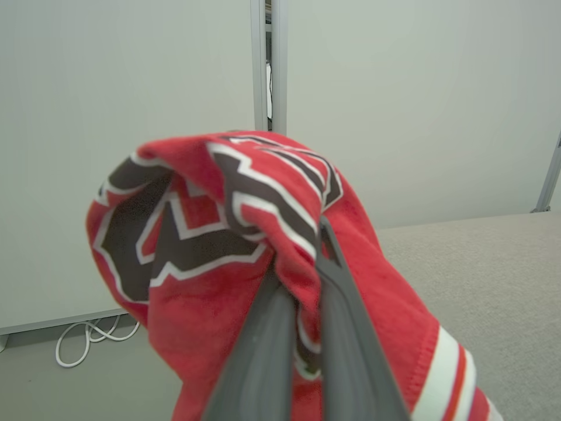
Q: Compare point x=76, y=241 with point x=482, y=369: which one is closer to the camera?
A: Point x=482, y=369
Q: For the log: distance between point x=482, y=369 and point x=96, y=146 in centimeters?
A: 75.9 centimetres
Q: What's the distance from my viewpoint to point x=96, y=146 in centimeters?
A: 64.0 centimetres
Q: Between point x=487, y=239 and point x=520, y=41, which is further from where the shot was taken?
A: Point x=520, y=41
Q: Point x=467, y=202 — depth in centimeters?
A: 96.7 centimetres
